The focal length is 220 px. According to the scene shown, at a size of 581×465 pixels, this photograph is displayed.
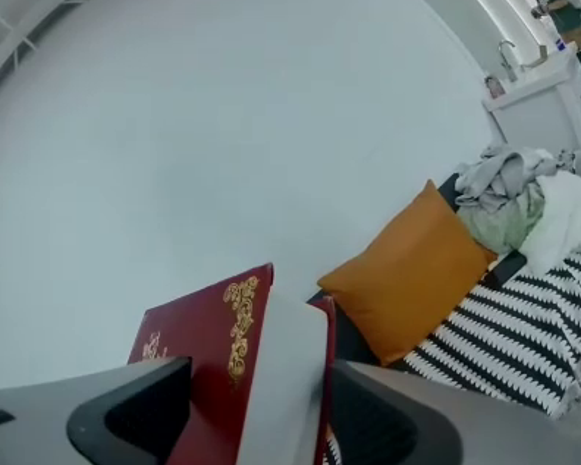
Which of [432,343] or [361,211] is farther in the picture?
[361,211]

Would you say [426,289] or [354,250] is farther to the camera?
[354,250]

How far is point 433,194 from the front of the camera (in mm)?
695

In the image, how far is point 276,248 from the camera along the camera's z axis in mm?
771

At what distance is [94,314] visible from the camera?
2.142ft

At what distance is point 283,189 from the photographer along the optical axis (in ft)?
2.550

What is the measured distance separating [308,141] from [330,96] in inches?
8.75

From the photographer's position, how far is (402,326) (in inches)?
22.80

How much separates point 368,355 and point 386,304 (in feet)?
0.800

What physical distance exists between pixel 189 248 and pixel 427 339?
0.812 metres

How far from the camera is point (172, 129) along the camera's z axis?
716 millimetres

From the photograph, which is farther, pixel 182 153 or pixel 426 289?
pixel 182 153

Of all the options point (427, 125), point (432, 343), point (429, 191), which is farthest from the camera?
point (427, 125)

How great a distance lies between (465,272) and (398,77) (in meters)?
0.850

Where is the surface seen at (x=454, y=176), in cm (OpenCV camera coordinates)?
(58.0, -20.6, 70.7)

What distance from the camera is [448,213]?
0.652 m

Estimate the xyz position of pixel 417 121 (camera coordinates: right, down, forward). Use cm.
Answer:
(55.1, -48.6, 87.1)

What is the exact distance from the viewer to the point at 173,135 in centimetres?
71.7

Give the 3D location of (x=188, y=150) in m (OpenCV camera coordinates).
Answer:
(-0.355, -0.299, 0.726)

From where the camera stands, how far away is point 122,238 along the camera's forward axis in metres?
0.682

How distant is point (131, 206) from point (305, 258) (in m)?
0.664

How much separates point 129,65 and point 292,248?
1.023 metres

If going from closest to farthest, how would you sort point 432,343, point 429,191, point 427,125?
point 432,343, point 429,191, point 427,125
